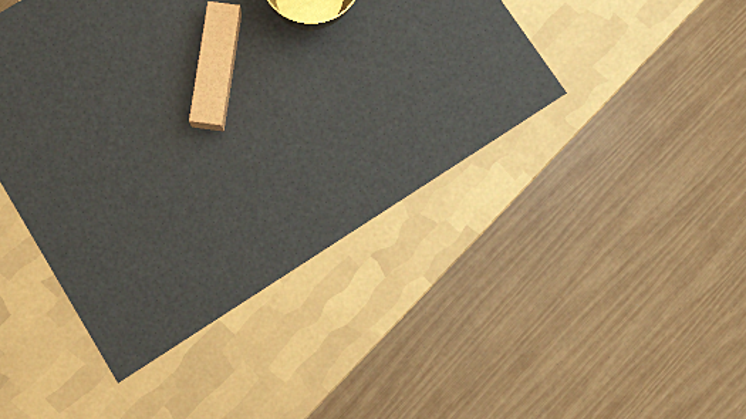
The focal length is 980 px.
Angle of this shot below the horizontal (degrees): 83
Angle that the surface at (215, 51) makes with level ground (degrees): 0
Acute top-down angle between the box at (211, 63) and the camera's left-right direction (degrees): 83
